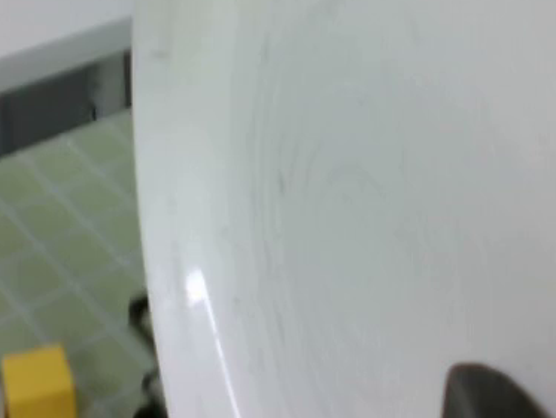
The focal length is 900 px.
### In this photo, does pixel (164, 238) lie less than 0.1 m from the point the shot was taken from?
no

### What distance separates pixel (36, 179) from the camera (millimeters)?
The depth is 645 mm.

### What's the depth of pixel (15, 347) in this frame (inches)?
20.9 in, roughly.

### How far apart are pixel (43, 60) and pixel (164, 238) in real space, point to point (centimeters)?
Estimated: 61.0 cm.

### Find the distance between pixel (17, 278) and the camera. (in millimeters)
It's 571 mm away.

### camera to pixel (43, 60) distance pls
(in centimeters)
Pixel (43, 60) sits about 80.2 cm away.

